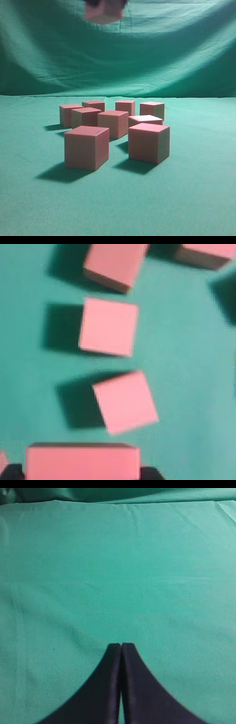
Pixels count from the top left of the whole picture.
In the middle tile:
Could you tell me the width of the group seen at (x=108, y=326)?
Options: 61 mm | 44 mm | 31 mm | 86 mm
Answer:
31 mm
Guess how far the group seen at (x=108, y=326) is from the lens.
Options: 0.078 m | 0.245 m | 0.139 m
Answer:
0.245 m
